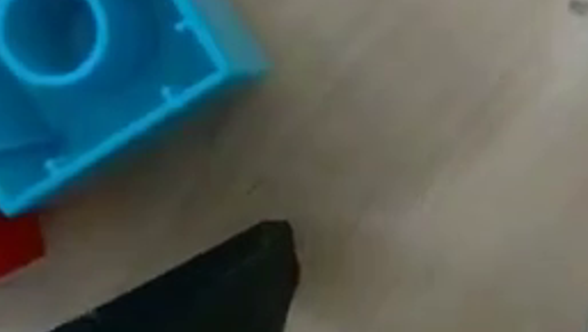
Operator: Can you tell how far the point at (3, 312) is from the camera? Tell me briefly.
Robot: Roughly 12.3 cm from the viewpoint.
Operator: What is the distance between the camera and the blue block near (58, 44)? Tell me briefly.
Robot: 9.6 cm.
Operator: Let me know the depth of the point at (10, 330). Tell me briefly.
Robot: I'd estimate 12.3 cm.
Operator: Say the depth of the point at (442, 69). Tell me briefly.
Robot: 10.3 cm from the camera.
Operator: How far from the camera would you say the point at (209, 223) is? Tell me briefly.
Robot: Close to 11.4 cm.
Operator: Less than 6 cm from the camera: is that where the point at (250, 62) is?
Robot: no
